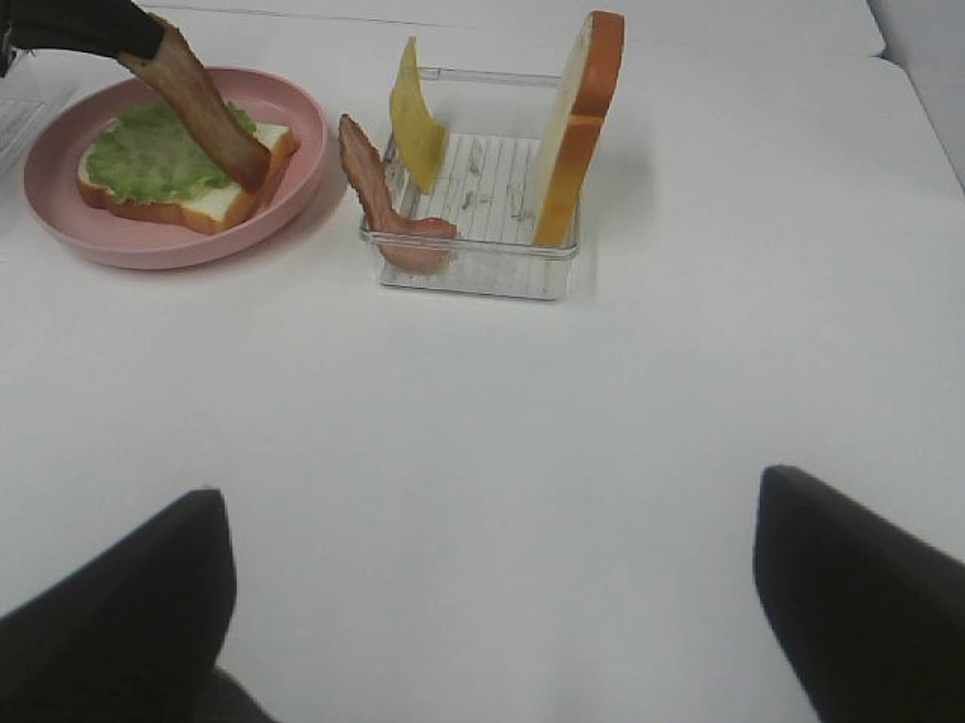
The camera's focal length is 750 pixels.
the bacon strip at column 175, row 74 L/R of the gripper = left
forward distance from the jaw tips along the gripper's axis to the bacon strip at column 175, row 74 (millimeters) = 378
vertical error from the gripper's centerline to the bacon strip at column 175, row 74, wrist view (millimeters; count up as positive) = +55
